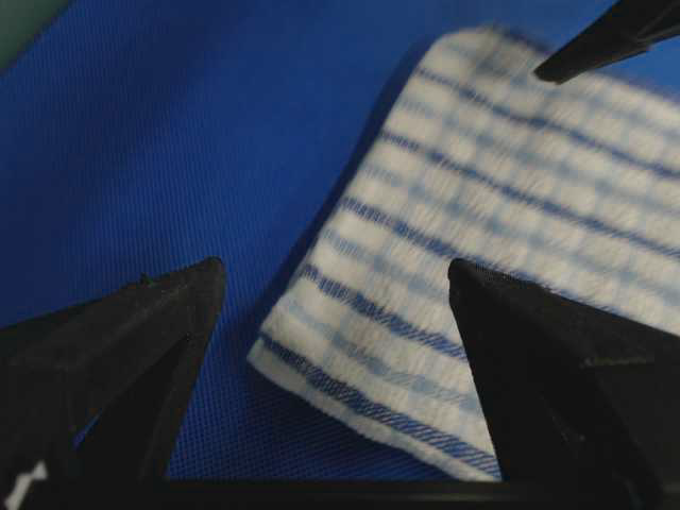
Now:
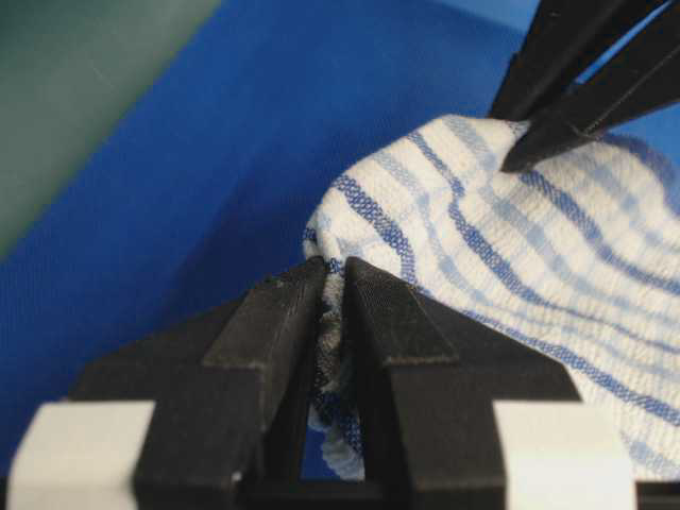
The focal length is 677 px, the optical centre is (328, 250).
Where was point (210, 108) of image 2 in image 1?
out of view
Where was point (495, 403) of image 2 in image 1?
moved
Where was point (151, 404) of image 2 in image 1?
moved
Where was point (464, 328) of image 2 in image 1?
on the gripper
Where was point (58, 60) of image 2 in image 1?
out of view
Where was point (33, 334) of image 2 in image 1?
out of view
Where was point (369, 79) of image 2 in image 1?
out of view
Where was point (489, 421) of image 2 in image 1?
on the gripper
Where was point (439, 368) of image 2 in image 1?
on the gripper
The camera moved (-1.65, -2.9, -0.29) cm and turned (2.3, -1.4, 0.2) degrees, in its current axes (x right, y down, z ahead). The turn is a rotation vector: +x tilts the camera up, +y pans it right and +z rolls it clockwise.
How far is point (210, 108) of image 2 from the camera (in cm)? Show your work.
Same point in image 1: out of view, so can't triangulate
Estimated depth ≈ 24.7 cm
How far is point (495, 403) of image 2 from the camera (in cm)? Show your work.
Same point in image 1: it moved, so can't triangulate
Estimated depth ≈ 8.9 cm
